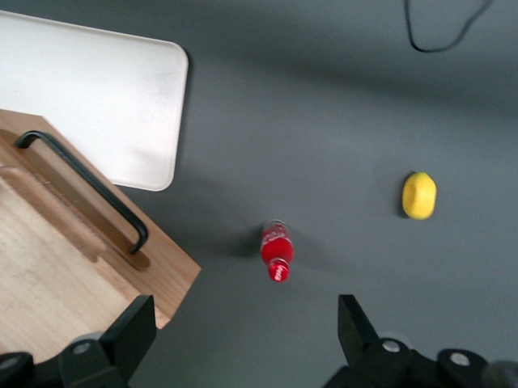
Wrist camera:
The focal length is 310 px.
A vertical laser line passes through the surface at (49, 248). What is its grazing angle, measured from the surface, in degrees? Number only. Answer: 60
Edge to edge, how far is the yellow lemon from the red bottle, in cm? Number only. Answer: 21
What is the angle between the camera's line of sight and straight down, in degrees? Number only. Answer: 10
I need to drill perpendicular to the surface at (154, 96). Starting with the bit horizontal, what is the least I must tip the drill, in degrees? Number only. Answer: 90
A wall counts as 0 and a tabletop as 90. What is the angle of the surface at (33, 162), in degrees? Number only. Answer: 5
